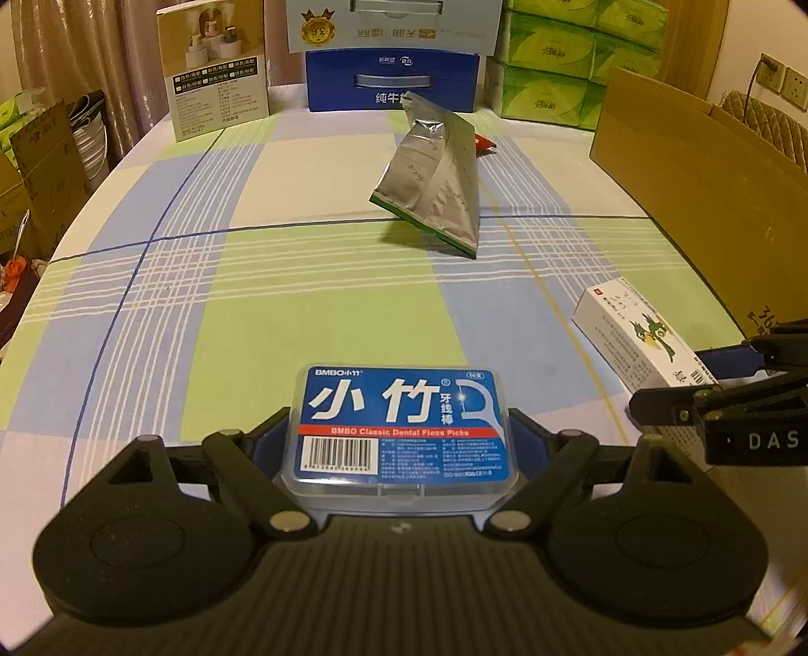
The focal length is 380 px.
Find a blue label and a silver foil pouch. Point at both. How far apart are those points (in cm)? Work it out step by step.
Blue label: at (402, 427), depth ~ 12.9 cm
Silver foil pouch: at (427, 185), depth ~ 25.2 cm
Difference in the image plane ~ 13.4 cm
Depth difference = 25.2 - 12.9 = 12.3 cm
Straight-line distance = sqrt(difference in the image plane**2 + depth difference**2) = sqrt(13.4**2 + 12.3**2) = 18.2 cm
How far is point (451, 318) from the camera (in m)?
0.217
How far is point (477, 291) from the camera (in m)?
0.233
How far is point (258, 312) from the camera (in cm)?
21.3
